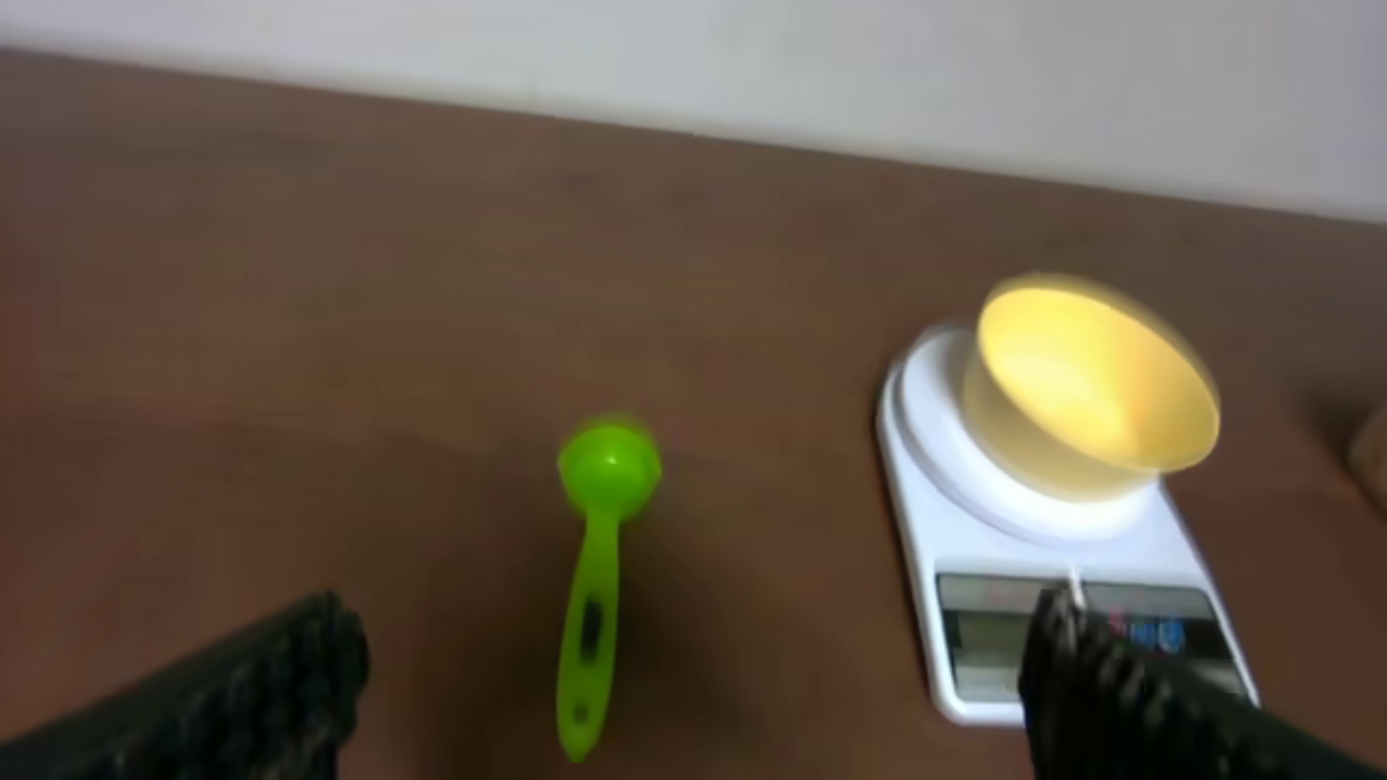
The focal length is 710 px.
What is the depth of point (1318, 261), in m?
0.634
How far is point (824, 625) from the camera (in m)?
0.321
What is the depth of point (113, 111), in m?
0.499
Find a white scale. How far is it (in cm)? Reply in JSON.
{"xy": [1000, 540], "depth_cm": 33.9}
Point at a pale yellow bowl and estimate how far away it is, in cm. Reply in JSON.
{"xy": [1091, 397], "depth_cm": 38.0}
